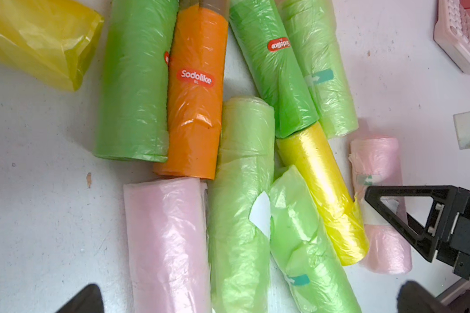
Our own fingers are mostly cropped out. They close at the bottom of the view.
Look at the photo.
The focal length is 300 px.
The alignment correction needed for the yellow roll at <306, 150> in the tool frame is 53 millimeters to the right and 45 millimeters down.
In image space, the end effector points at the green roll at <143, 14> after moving up.
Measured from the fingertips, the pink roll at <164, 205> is 104 millimeters away.
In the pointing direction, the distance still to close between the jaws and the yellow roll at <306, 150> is 168 millimeters.
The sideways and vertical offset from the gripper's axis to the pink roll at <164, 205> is 51 millimeters to the left and 33 millimeters down.
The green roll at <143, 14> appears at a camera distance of 202 millimeters.
